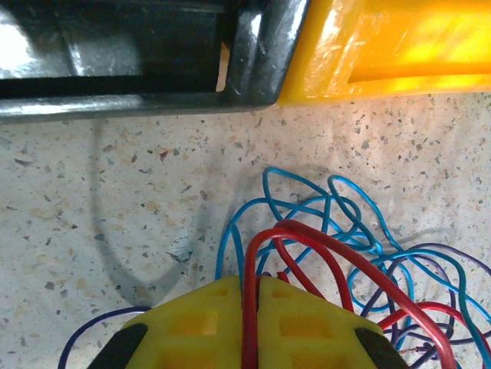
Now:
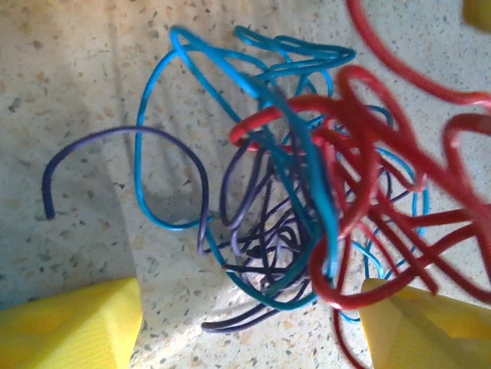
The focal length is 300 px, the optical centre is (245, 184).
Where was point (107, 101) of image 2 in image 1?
[310, 172]
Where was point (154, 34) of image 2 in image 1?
[357, 130]
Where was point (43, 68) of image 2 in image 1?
[280, 139]
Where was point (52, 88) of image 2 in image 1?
[281, 154]
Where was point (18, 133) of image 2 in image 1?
[249, 180]
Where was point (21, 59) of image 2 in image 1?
[270, 130]
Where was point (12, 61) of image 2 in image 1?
[265, 131]
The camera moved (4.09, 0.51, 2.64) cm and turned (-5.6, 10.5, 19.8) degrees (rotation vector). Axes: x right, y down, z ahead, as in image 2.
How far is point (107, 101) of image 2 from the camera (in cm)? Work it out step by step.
Match in image 1: (310, 172)
Lens distortion: small
Without the rotation = (310, 172) rotated by (5.6, -10.5, -19.8) degrees = (243, 132)
Disparity in x = 243 - 107 = 136 px
Pixels from centre = 243 - 245 = -2 px
Depth = (focal length · move right - pixels from centre · move ahead) / disparity = (300 · 4.09 - (-2) · 2.64) / 136 = (1227 - (-5.28)) / 136 = 1232.28 / 136 = 9.1 cm
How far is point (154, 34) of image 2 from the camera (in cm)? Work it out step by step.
Match in image 1: (357, 130)
Lens distortion: small
Without the rotation = (357, 130) rotated by (5.6, -10.5, -19.8) degrees = (272, 77)
Disparity in x = 272 - 154 = 118 px
Pixels from centre = 272 - 245 = 27 px
Depth = (focal length · move right - pixels from centre · move ahead) / disparity = (300 · 4.09 - 27 · 2.64) / 118 = (1227 - 71.28) / 118 = 1155.72 / 118 = 9.8 cm
